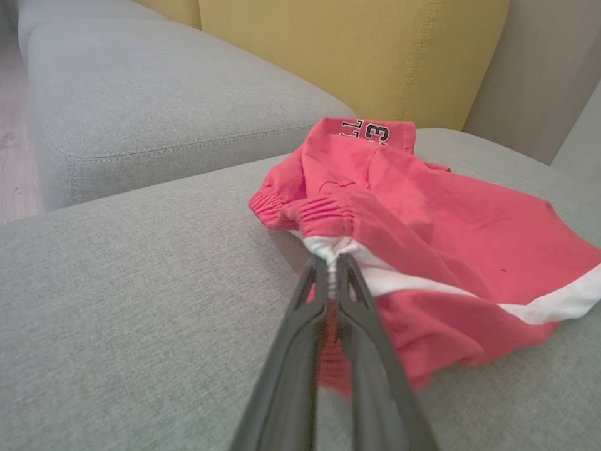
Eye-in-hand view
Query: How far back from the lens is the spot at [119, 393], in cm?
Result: 14.4 cm.
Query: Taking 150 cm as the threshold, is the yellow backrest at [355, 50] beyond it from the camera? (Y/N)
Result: N.
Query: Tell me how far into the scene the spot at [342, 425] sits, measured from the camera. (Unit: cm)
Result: 13.5 cm.
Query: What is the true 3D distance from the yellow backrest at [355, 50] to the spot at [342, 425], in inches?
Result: 28.8 in.
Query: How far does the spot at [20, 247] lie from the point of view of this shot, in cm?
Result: 22.2 cm.
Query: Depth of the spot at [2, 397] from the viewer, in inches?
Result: 5.5 in.
